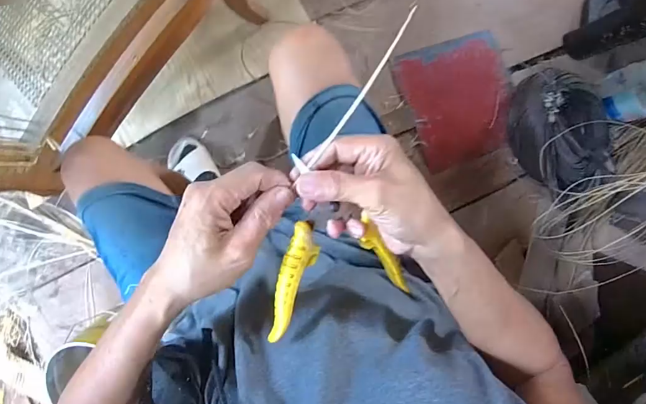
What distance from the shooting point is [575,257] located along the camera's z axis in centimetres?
86.8

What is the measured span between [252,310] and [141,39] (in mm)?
372

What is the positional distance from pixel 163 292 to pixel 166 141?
71.1 centimetres

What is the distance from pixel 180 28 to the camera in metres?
0.50

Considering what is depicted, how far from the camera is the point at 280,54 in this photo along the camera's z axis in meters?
0.45

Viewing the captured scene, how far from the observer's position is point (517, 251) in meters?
0.88

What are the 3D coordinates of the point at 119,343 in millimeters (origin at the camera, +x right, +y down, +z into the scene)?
(-161, 114, 259)

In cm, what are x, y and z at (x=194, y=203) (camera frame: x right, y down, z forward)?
(-8.9, 0.1, 25.6)

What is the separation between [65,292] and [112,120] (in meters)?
0.68

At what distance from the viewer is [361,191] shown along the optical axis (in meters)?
0.28

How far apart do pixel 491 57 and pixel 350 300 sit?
2.752ft

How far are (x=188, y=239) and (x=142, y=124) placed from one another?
728 millimetres

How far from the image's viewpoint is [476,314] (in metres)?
0.31

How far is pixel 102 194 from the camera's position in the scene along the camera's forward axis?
1.334ft

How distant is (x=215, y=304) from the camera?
421mm

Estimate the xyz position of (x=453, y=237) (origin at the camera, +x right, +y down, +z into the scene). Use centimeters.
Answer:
(10.3, 2.8, 28.8)

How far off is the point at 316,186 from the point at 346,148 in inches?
1.52

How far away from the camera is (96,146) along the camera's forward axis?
447 mm
